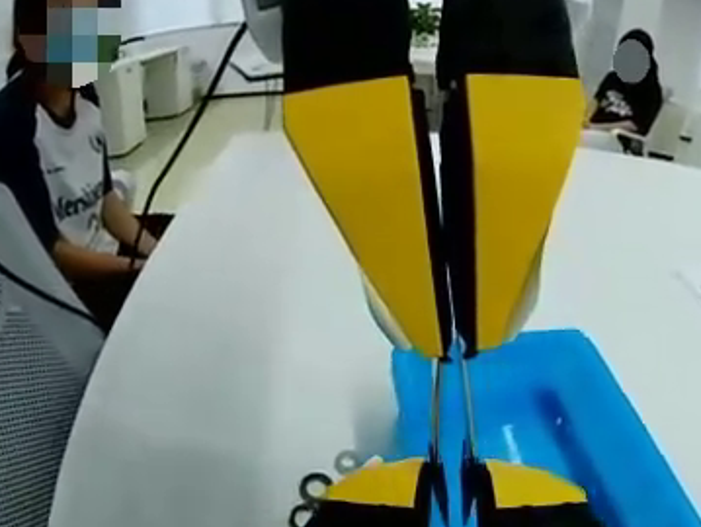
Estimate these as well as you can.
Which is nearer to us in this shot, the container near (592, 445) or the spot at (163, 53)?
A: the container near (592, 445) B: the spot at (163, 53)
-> A
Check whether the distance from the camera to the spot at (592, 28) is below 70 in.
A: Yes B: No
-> B
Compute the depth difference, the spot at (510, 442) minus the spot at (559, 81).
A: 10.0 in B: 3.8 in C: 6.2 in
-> C
